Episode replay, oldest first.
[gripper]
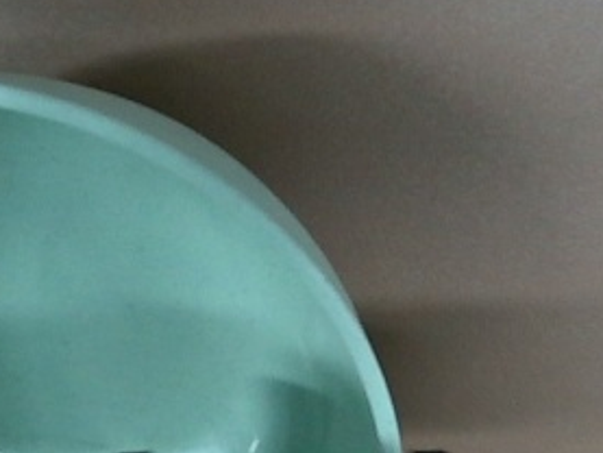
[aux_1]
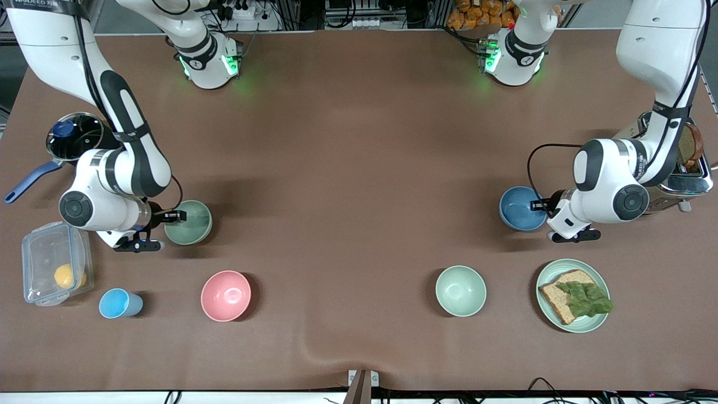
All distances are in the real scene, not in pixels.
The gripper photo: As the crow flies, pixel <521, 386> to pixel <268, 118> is 0.084 m.
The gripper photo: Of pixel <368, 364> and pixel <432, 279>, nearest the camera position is pixel <368, 364>.
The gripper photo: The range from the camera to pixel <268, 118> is 0.169 m.
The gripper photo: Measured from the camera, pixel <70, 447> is 0.202 m away.
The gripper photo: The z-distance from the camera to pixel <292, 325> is 0.179 m.
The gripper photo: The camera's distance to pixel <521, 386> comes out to 0.191 m.
